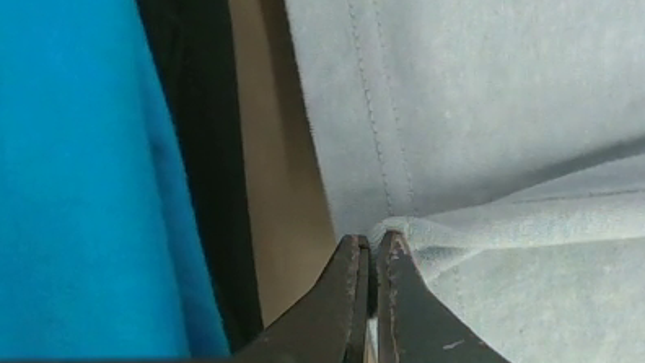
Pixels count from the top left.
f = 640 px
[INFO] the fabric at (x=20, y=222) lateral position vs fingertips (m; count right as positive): -0.059
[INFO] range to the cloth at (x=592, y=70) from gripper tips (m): 0.076
